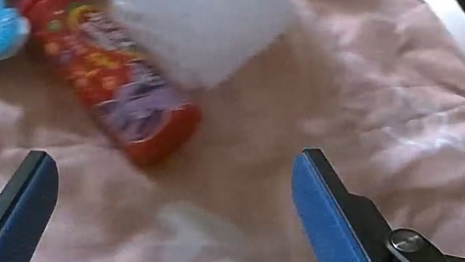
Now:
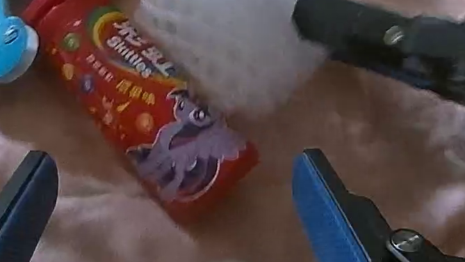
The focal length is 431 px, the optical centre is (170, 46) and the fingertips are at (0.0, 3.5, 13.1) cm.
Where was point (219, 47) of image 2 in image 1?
[174, 31]
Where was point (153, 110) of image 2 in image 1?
[117, 74]
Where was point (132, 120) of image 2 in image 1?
[99, 82]
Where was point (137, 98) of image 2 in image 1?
[104, 65]
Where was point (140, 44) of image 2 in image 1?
[108, 28]
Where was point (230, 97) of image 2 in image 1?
[179, 67]
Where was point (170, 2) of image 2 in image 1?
out of view
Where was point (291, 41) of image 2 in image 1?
[238, 29]
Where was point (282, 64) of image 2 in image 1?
[229, 46]
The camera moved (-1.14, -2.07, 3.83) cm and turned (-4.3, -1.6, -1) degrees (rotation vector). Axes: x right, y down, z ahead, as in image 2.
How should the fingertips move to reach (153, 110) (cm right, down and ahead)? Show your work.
Match in image 1: (117, 74)
Lens distortion: small
With the camera's turn undone = (117, 74) rotated by (4.3, 1.6, 1) degrees = (129, 41)
Disparity in y = 41 - 110 = -69 px
Pixels from centre = 41 - 46 = -5 px
Depth = (focal length × move down - pixels from centre × move ahead) / disparity = (431 × (-2.07) - (-5) × 3.83) / (-69) = (-892.17 - (-19.15)) / (-69) = -873.02 / (-69) = 12.7 cm
Right of the camera = (x - centre x) × depth / focal length = (153 - 170) × 12.7 / 431 = -0.5 cm
Down from the camera = (y - centre y) × depth / focal length = (110 - 46) × 12.7 / 431 = 1.9 cm
From the fingertips = (right, down, depth) - fingertips = (-0.5, 1.9, 12.7) - (0.0, 3.5, 13.1) = (-0.5, -1.6, -0.4) cm
Between the fingers? maybe
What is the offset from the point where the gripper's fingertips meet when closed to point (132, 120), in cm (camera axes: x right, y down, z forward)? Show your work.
Match in image 1: (99, 82)
Lens distortion: small
With the camera's turn undone = (99, 82) rotated by (4.3, 1.6, 1) degrees = (111, 48)
Disparity in y = 48 - 120 = -72 px
Pixels from centre = 48 - 46 = 2 px
Depth = (focal length × move down - pixels from centre × move ahead) / disparity = (431 × (-2.07) - 2 × 3.83) / (-72) = (-892.17 - 7.66) / (-72) = -899.83 / (-72) = 12.5 cm
Right of the camera = (x - centre x) × depth / focal length = (132 - 170) × 12.5 / 431 = -1.1 cm
Down from the camera = (y - centre y) × depth / focal length = (120 - 46) × 12.5 / 431 = 2.1 cm
From the fingertips = (right, down, depth) - fingertips = (-1.1, 2.1, 12.5) - (0.0, 3.5, 13.1) = (-1.1, -1.4, -0.6) cm
Between the fingers? maybe
